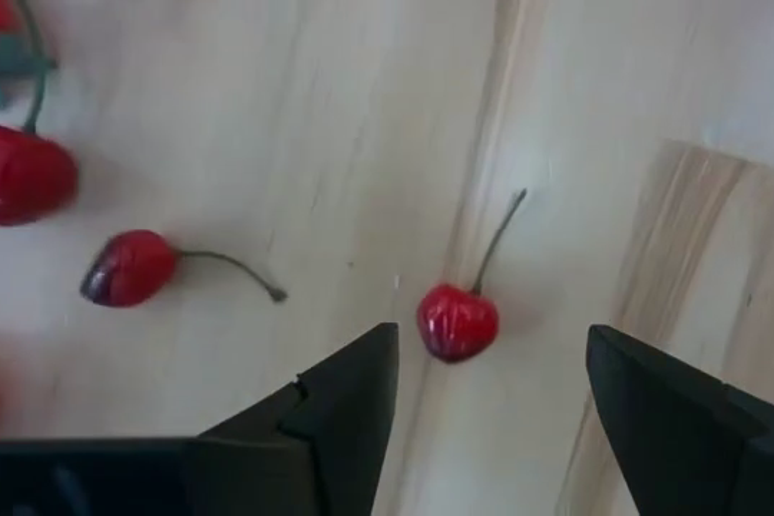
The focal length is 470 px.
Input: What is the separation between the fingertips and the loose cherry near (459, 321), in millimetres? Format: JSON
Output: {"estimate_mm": 27}
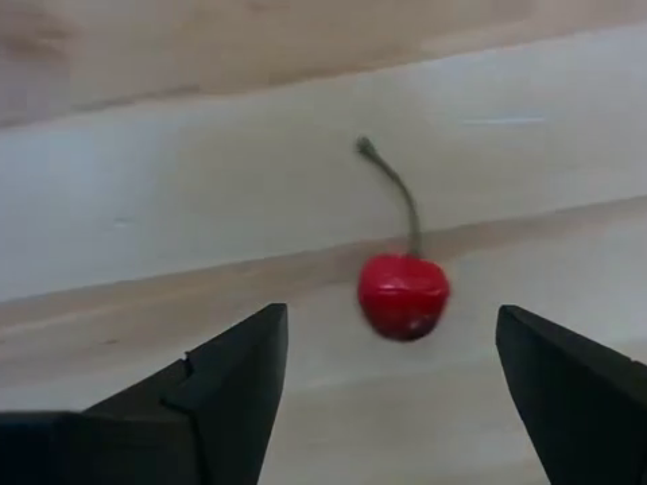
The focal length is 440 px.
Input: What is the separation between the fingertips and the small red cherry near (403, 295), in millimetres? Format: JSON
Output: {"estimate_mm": 13}
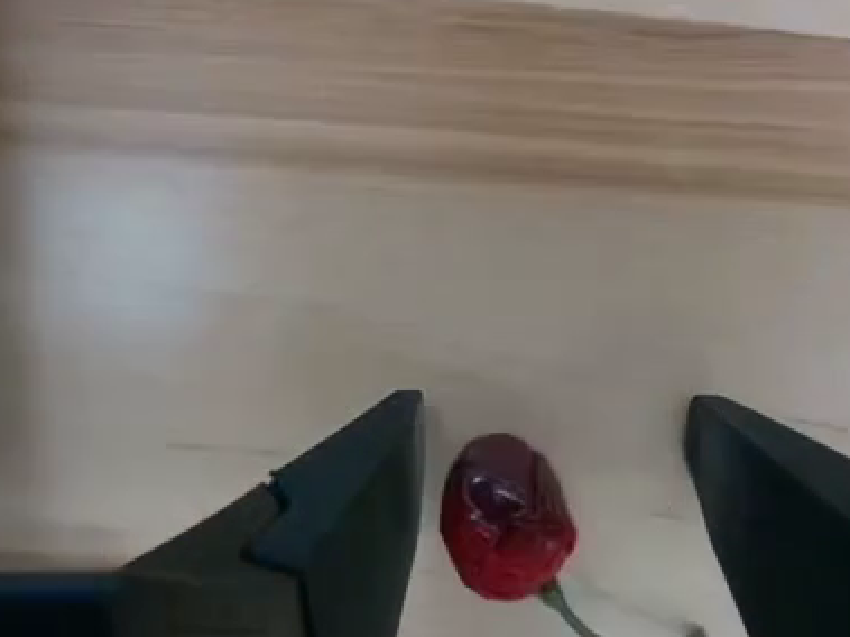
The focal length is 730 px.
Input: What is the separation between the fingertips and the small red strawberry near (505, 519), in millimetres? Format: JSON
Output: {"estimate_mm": 16}
